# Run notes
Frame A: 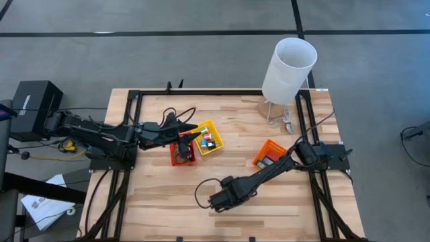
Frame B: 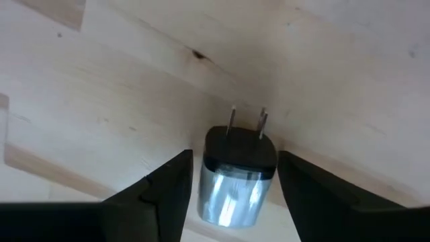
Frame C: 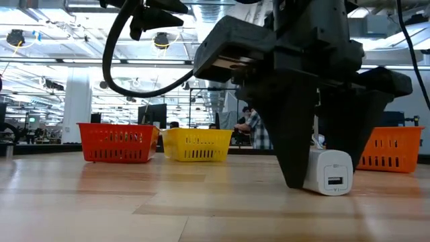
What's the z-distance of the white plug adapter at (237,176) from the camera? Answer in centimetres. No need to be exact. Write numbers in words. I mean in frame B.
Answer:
Nine centimetres
